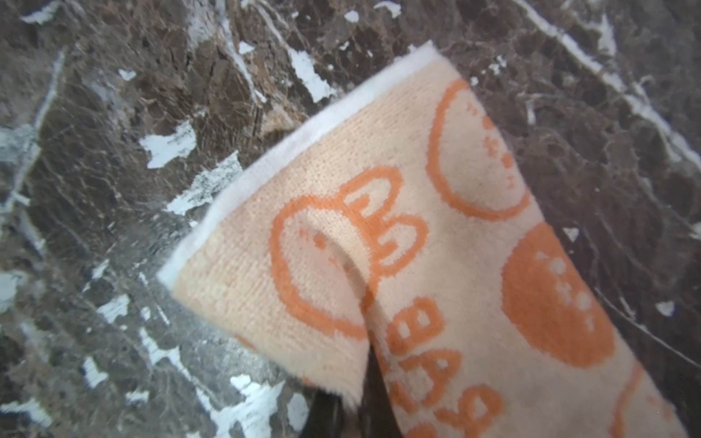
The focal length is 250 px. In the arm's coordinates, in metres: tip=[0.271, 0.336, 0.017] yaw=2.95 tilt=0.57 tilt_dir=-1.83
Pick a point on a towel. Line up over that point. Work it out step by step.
Towel: at (436, 246)
Spot straight below the gripper: (344, 349)
Gap right in the image ~ 0.034 m
Gap up in the image ~ 0.039 m
Image right, in the arm's axes = (cos(yaw), sin(yaw)) = (cos(2.95), sin(2.95)) = (-0.982, 0.190)
Image up, in the arm's axes = (-sin(yaw), cos(yaw)) = (-0.190, -0.982)
Move = gap right * image right + gap up * image up = 0.034 * (-0.982, 0.190) + 0.039 * (-0.190, -0.982) = (-0.041, -0.032) m
Goal = tip + move = (0.271, 0.336) + (-0.041, -0.032) = (0.230, 0.304) m
Distance to move = sqrt((-0.041)**2 + (-0.032)**2) = 0.052 m
Lined up before the move (within 0.02 m)? 0.052 >= 0.02, so no
